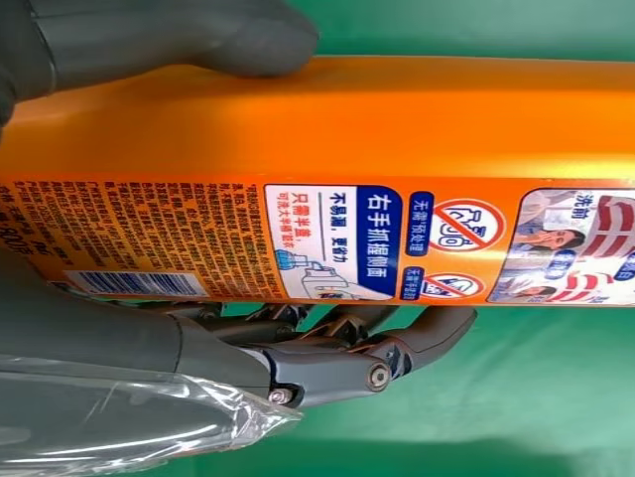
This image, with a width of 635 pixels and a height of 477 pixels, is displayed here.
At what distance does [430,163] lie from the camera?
0.300ft

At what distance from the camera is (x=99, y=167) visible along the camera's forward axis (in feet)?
0.328

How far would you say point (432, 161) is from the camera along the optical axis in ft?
0.300

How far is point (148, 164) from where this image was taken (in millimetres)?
98
